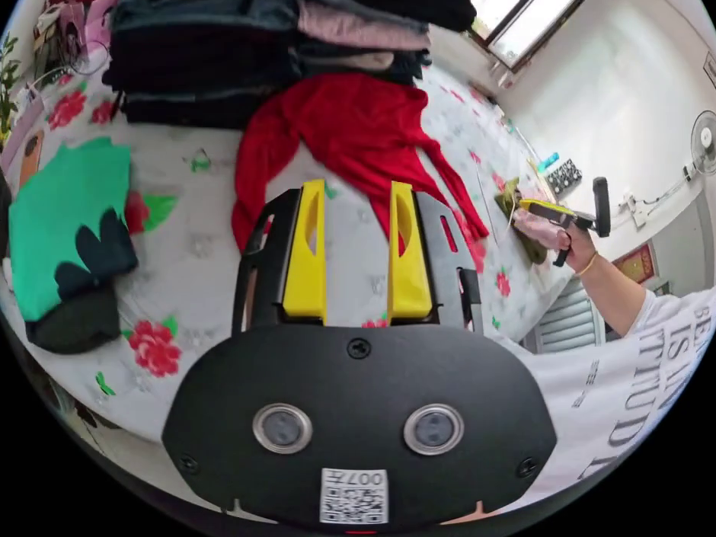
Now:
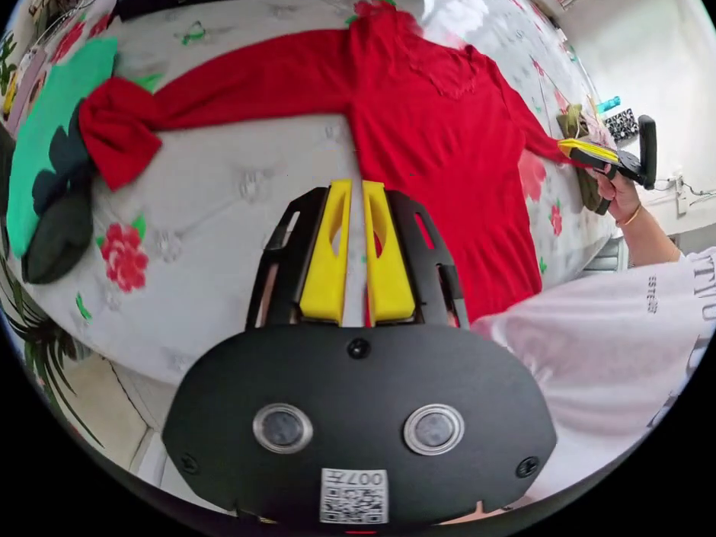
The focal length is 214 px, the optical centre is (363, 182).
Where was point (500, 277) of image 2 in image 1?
hidden
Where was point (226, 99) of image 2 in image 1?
[237, 229]
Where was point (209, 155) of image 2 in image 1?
[228, 273]
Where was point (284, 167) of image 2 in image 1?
hidden
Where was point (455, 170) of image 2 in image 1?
hidden
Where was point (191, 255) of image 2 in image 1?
hidden
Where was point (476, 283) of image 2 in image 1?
hidden
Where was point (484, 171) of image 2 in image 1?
hidden
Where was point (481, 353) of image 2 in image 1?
on the gripper
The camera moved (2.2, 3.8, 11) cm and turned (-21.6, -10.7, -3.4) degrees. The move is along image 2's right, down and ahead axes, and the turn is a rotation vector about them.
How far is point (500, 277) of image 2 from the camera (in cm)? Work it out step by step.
Same point in image 1: hidden, so can't triangulate
Depth by eye ≈ 26.1 cm
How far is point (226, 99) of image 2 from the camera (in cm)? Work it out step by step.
Same point in image 1: (237, 229)
Lens distortion: too large to triangulate
Depth by eye ≈ 19.3 cm
